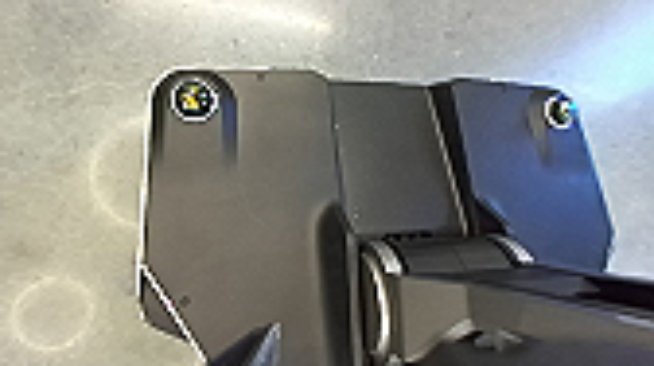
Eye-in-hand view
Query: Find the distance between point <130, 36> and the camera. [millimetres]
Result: 708 mm.
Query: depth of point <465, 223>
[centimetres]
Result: 49.6 cm.
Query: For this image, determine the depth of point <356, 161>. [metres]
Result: 0.498 m.
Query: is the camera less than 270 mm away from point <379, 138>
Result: Nope.
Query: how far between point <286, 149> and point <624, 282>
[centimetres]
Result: 34.9 cm.
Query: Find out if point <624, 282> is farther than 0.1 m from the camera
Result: Yep.
